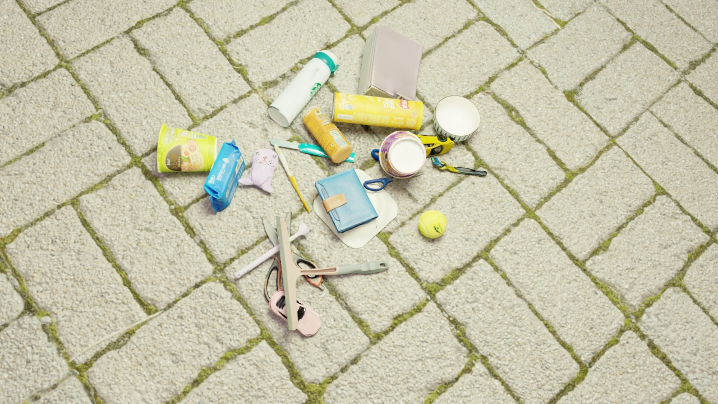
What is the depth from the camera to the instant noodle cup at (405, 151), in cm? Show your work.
Opposite edges: (378, 154), (426, 154)
Actual size across the view ≈ 11.0 cm
Size in pixels = 426 − 378 = 48 px
Focal length ≈ 510 px
Distance from the camera = focal length × actual size ÷ size in pixels = 510 × 11.0 ÷ 48 = 116.9 cm
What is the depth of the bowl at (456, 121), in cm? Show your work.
Opposite edges: (433, 118), (480, 118)
Actual size across the view ≈ 11.8 cm
Size in pixels = 480 − 433 = 47 px
Distance from the camera = focal length × actual size ÷ size in pixels = 510 × 11.8 ÷ 47 = 128.0 cm
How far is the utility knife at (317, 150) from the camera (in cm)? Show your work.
Opposite edges: (269, 141), (354, 158)
Actual size across the view ≈ 21.1 cm
Size in pixels = √((354 − 269)² + (158 − 141)²) = 87 px
Distance from the camera = focal length × actual size ÷ size in pixels = 510 × 21.1 ÷ 87 = 123.7 cm
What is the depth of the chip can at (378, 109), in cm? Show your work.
Opposite edges: (333, 107), (422, 116)
Actual size across the view ≈ 21.4 cm
Size in pixels = √((422 − 333)² + (116 − 107)²) = 89 px
Distance from the camera = focal length × actual size ÷ size in pixels = 510 × 21.4 ÷ 89 = 122.6 cm
